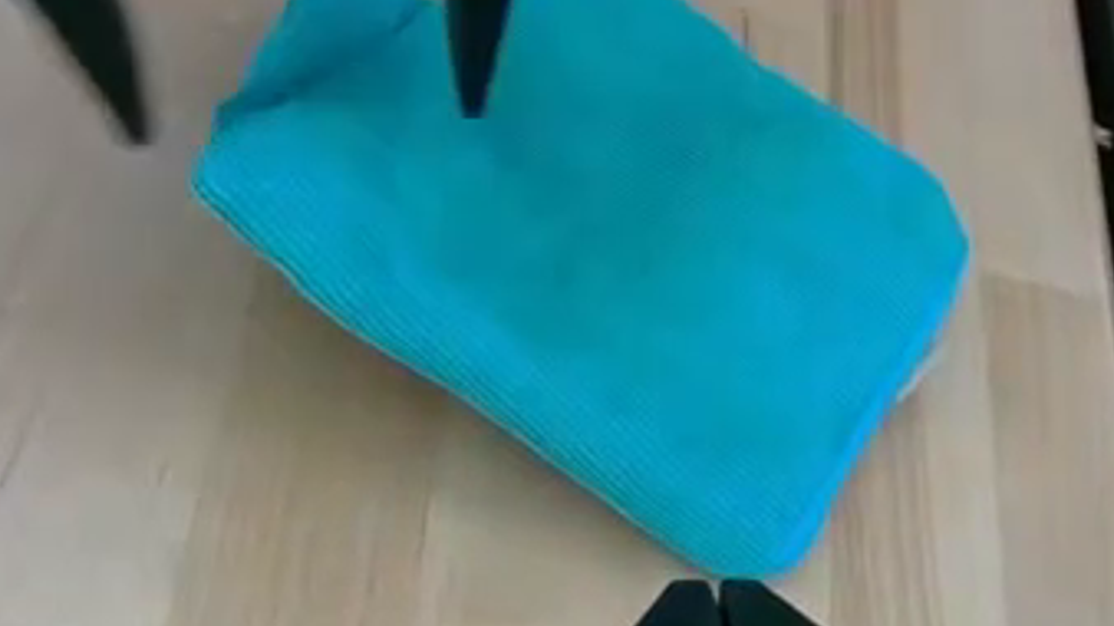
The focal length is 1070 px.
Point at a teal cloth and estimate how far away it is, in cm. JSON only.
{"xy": [647, 255], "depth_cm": 24.8}
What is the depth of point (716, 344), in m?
0.24
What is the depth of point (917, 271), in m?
0.27
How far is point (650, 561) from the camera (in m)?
0.24
